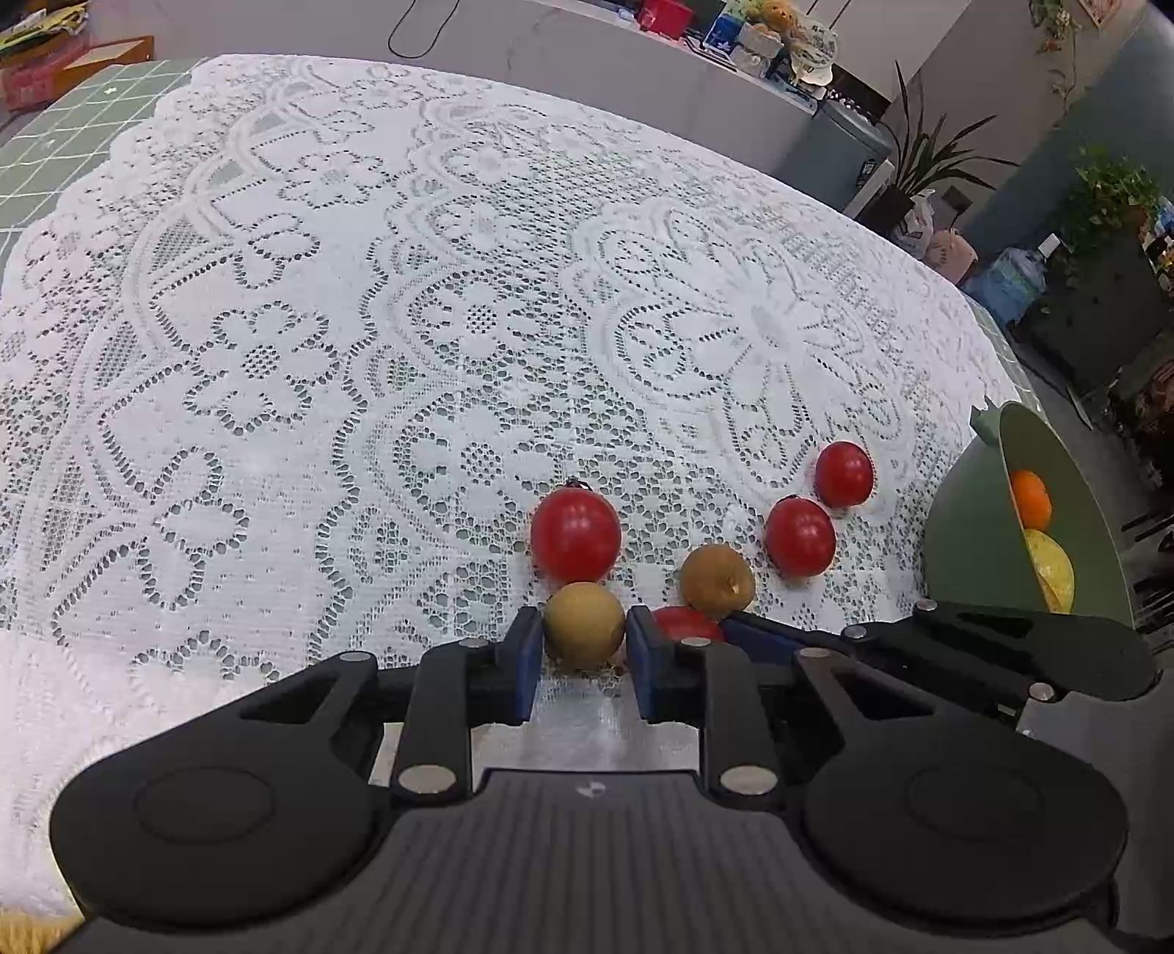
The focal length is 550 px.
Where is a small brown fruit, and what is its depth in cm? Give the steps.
Pixel: (585, 617)
Endpoints: (584, 582), (584, 668)
Apparent size = 668 − 582 = 86 px
Physical size ≈ 2.4 cm
Depth = focal length × physical size / apparent size = 550 × 2.4 / 86 = 15.3 cm
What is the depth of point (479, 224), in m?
0.27
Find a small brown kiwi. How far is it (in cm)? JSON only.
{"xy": [715, 574], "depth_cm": 18.9}
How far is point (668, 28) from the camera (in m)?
1.21
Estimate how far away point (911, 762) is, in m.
0.06
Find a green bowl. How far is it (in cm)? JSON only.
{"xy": [976, 548], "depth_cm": 21.1}
